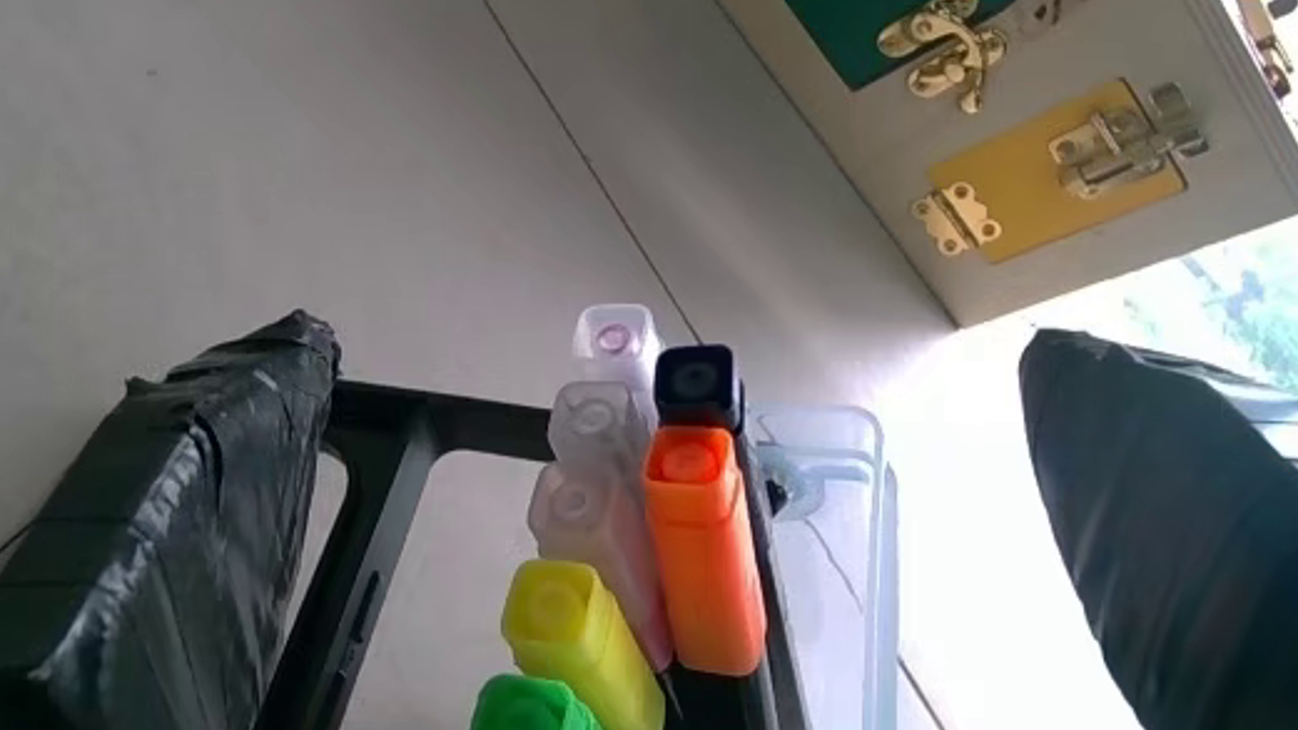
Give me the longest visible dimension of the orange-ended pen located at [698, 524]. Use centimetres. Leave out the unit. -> 2.8
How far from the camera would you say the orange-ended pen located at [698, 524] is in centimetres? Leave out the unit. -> 10.2
